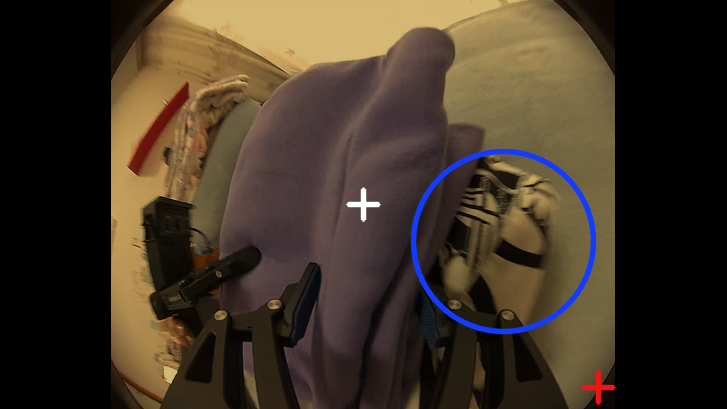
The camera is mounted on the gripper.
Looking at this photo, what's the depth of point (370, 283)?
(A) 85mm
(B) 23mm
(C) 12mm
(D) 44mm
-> A
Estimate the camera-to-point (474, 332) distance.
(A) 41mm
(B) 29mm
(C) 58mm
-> C
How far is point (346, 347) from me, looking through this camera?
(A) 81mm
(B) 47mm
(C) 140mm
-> A
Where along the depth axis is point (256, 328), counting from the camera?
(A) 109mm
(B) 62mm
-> B
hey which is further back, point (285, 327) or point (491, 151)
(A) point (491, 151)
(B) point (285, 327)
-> A
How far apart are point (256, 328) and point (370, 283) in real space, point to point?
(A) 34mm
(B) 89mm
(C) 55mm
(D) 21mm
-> C
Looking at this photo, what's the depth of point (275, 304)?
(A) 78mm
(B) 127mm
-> A
